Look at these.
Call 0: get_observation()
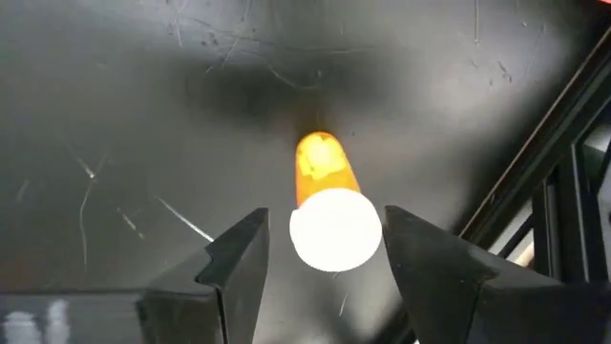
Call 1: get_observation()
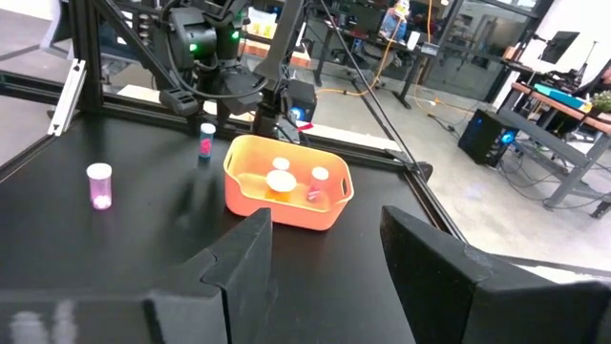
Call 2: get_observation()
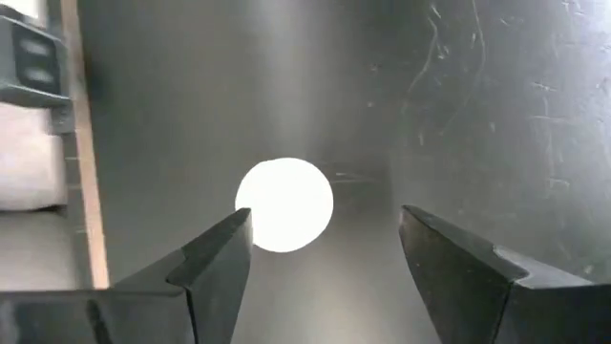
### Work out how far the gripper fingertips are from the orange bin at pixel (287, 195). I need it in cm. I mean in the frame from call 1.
about 37.2 centimeters

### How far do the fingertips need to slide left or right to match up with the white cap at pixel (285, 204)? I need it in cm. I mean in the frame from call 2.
left: 2.0 centimeters

